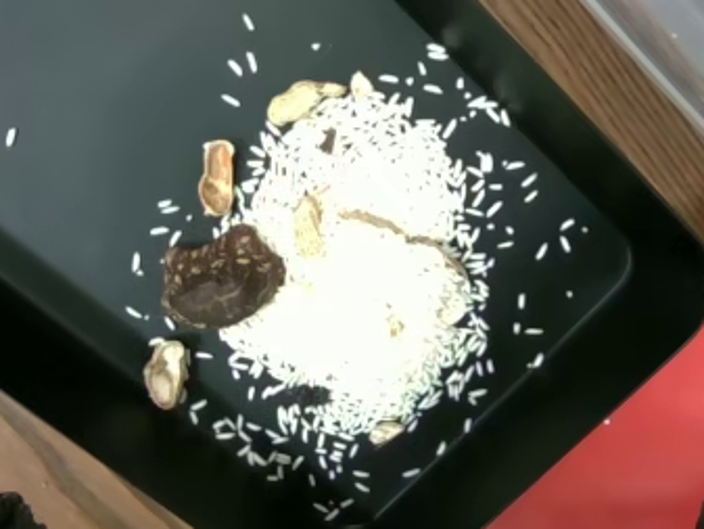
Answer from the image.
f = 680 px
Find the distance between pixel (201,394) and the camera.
261 mm from the camera.
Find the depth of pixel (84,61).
Looks like 230 mm.
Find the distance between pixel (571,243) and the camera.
249 mm or so.
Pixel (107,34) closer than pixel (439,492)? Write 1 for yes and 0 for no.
1
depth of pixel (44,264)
Estimated at 247 mm.
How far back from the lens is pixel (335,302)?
It's about 245 mm away.
